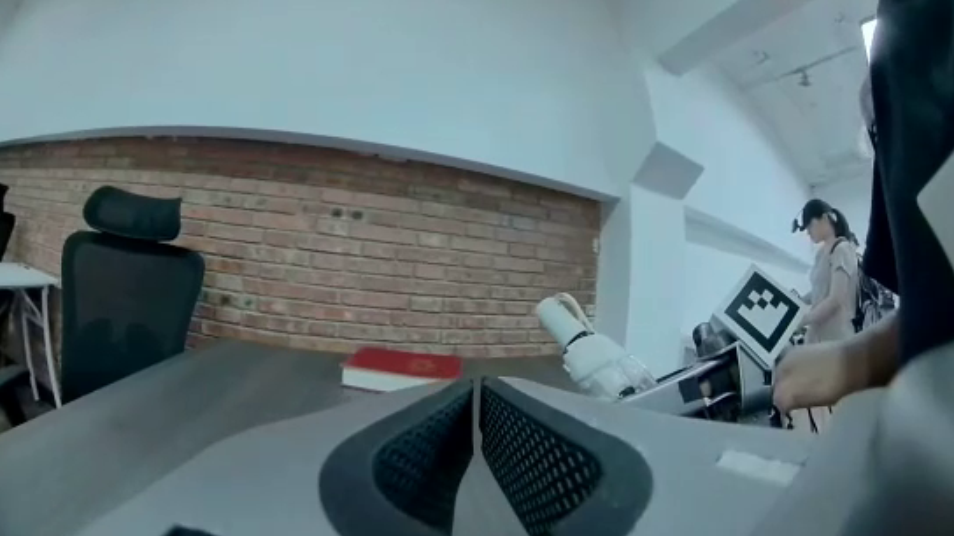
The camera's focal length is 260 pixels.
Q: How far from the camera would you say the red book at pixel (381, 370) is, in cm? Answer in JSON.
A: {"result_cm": 54.9}
